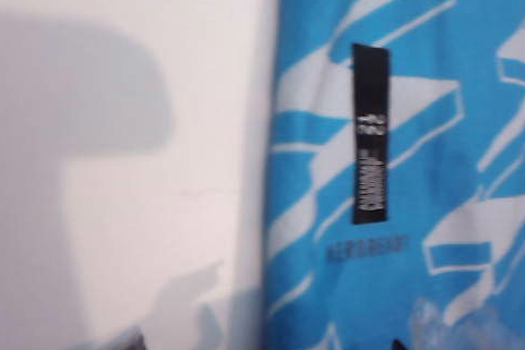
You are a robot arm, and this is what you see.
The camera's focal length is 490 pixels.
Between the fabric located at (506, 8) and the small black label located at (371, 60), the distance is 8.5 centimetres.
The maximum extent of the small black label located at (371, 60) is roughly 5.4 centimetres.
